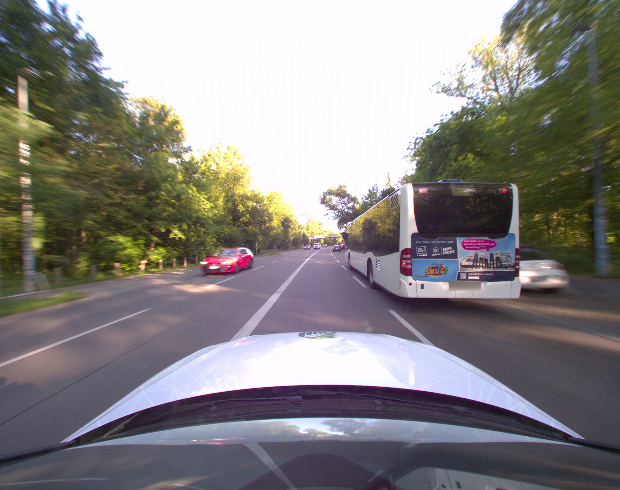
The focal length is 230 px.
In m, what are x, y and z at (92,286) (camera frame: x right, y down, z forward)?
(-9.85, 1.87, 10.31)

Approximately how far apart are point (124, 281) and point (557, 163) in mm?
18931

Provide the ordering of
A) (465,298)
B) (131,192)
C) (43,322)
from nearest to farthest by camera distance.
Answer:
1. (465,298)
2. (43,322)
3. (131,192)

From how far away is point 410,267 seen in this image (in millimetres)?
4458

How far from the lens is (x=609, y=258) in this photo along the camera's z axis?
32.1 feet

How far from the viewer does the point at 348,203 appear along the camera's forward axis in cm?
5568

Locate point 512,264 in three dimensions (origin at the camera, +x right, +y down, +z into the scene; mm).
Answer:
(3615, 372, 4222)

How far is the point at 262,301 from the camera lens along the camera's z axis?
6.30 meters

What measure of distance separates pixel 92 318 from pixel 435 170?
7591 millimetres

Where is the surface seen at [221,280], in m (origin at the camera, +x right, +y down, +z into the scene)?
(-4.27, 1.67, 10.63)

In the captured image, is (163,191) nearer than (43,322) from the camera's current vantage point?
No

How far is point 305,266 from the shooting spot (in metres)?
16.7

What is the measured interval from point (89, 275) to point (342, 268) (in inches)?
595

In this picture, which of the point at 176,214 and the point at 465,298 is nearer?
the point at 465,298

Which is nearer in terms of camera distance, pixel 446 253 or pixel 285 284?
pixel 446 253

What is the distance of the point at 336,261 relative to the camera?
68.7 ft

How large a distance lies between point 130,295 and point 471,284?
955 centimetres

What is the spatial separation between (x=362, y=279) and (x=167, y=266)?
56.0 ft

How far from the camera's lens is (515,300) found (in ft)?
14.0

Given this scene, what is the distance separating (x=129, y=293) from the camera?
7.96m

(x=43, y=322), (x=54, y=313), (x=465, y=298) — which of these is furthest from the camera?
(x=54, y=313)

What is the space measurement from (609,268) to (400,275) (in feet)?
28.8

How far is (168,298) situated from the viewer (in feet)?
23.1
